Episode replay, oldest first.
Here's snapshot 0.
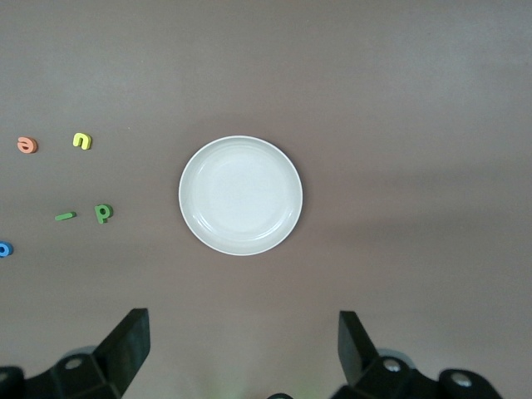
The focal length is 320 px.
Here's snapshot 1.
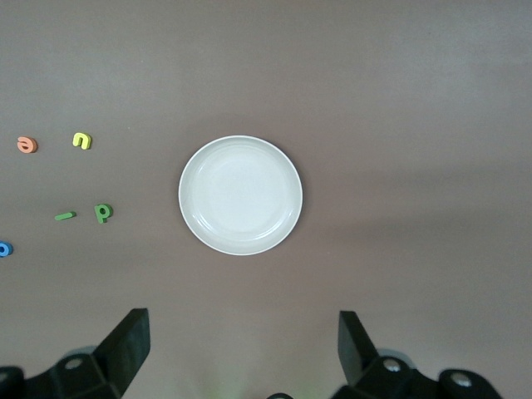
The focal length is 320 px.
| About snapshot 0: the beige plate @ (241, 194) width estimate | 19.9 cm |
